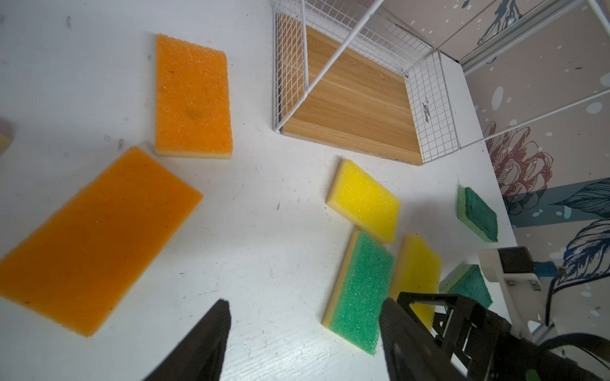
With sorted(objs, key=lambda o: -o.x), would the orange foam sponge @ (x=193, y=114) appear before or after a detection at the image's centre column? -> after
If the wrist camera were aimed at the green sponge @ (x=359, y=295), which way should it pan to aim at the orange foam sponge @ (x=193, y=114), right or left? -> left
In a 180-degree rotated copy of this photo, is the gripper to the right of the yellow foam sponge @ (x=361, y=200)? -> yes
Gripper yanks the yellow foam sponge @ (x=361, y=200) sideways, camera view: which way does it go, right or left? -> left
